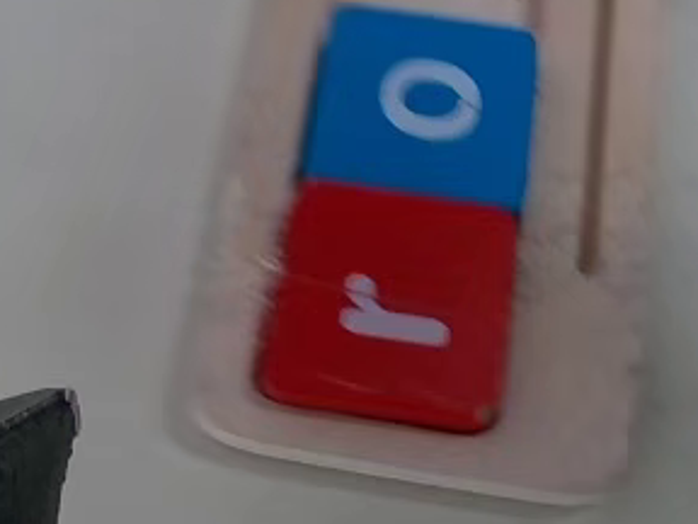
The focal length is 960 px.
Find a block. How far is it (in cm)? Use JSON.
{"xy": [422, 98], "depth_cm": 13.9}
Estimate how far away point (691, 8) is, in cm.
14.5
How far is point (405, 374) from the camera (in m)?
0.123
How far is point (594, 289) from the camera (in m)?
0.130
